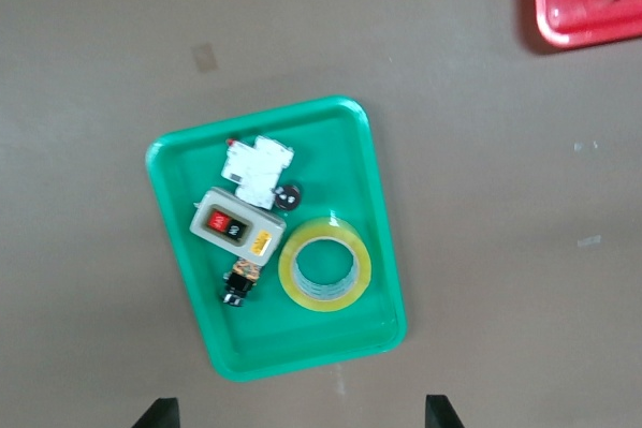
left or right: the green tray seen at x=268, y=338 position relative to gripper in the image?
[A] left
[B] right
A

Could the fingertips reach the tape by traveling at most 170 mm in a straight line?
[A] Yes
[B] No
B

